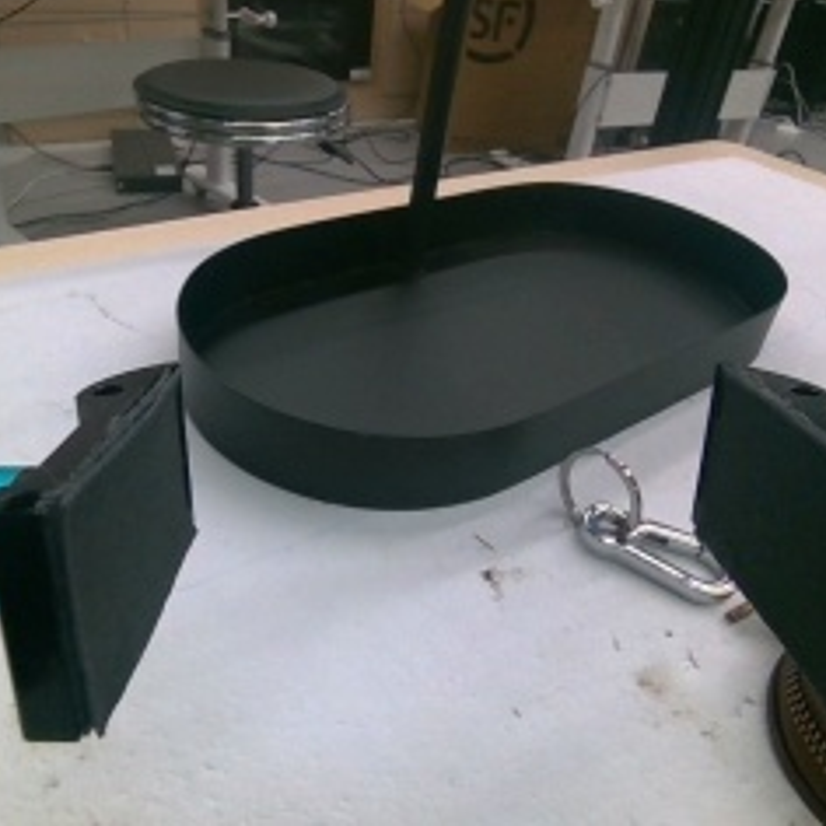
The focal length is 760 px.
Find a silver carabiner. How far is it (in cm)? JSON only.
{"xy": [631, 540], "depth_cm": 23.9}
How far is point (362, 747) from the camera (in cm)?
17.7
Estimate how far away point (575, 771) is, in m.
0.18
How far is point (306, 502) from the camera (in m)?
0.24
